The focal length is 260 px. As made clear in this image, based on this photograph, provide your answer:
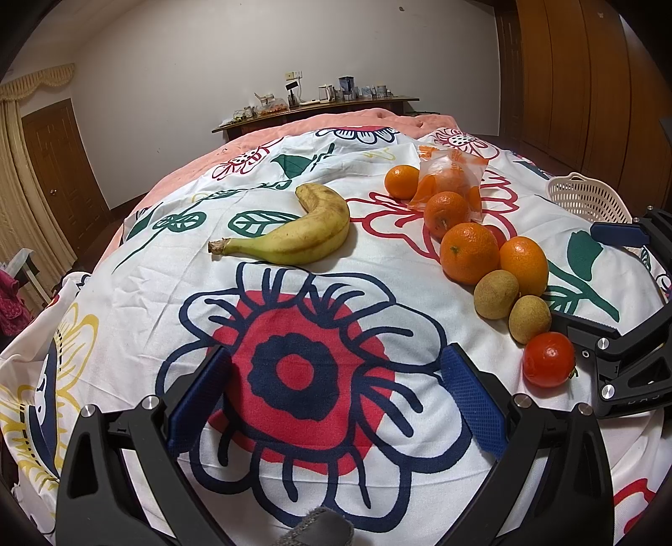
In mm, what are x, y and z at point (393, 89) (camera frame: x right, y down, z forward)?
(688, -2117, 2330)

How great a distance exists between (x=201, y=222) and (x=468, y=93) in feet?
11.775

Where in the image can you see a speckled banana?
[294, 235]

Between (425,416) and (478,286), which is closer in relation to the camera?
(425,416)

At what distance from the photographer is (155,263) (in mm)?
155

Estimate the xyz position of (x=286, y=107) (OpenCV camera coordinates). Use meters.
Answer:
(-0.493, -1.750, 2.264)

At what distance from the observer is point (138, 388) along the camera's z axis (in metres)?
0.093

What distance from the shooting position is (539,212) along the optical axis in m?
0.169

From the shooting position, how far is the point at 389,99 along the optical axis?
81.77 inches

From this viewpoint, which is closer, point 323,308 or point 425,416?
point 425,416

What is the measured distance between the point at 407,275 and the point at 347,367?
2.70 inches

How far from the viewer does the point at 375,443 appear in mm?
87

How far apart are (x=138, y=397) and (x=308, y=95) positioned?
3.023 metres

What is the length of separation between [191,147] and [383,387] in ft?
11.000

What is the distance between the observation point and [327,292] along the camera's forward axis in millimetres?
135

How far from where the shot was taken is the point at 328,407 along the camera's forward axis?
10.2 centimetres

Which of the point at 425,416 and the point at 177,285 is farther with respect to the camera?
the point at 177,285

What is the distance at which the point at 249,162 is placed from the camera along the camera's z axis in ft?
1.885
